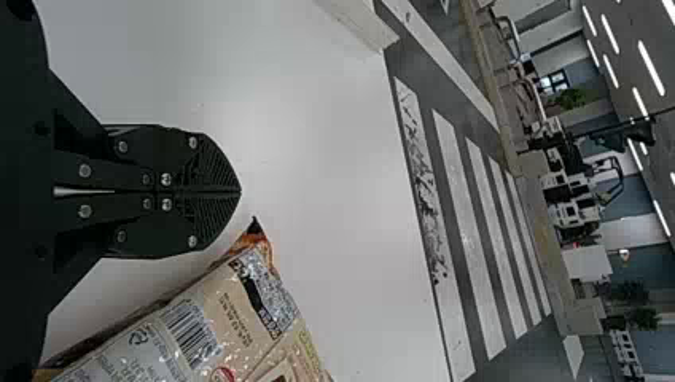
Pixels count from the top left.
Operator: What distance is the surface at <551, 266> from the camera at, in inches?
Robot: 232.9 inches
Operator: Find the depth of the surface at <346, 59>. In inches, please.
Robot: 20.9 inches
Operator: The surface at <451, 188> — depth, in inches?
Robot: 123.2 inches
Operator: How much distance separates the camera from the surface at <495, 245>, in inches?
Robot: 147.6 inches
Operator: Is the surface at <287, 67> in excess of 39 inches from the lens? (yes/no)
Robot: no
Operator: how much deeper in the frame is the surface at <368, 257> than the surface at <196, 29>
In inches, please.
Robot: 4.2 inches
